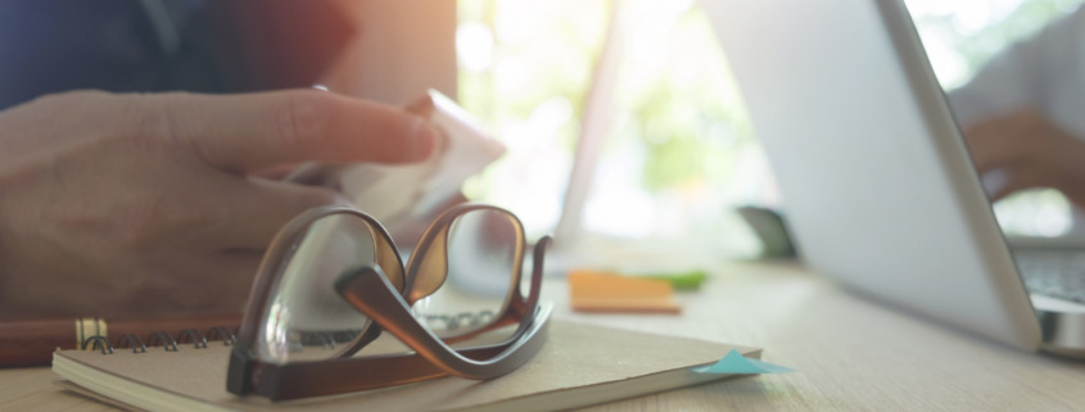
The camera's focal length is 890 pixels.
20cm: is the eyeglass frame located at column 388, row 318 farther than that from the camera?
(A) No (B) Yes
(B) Yes
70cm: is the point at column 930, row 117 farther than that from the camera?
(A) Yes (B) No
(B) No
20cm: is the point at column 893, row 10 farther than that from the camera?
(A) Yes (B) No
(A) Yes
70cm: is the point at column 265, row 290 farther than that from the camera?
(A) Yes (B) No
(B) No
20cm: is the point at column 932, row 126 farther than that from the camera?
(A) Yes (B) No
(A) Yes
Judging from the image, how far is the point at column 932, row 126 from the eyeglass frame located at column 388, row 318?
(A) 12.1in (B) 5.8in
(A) 12.1in
